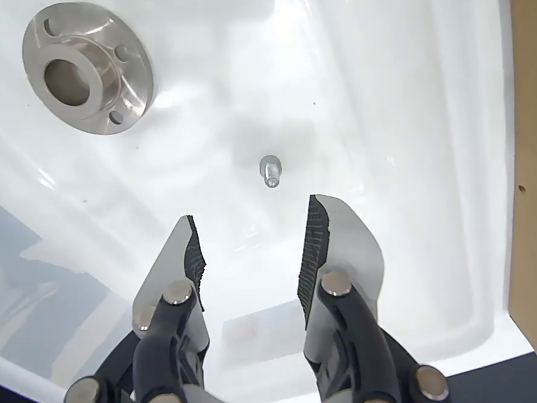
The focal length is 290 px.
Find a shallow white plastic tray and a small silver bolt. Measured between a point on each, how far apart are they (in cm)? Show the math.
Shallow white plastic tray: pixel (386, 95), depth: about 14.4 cm
Small silver bolt: pixel (270, 169), depth: about 16.2 cm
Gap in the image plane: about 7.0 cm
Depth gap = 16.2 - 14.4 = 1.8 cm
Total distance = sqrt(gap in the image plane^2 + depth gap^2) = sqrt(7.0^2 + 1.8^2) = 7.2 cm
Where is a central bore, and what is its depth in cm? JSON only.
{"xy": [67, 82], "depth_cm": 11.9}
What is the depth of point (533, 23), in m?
0.109
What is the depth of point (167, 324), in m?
0.078
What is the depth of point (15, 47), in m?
0.127
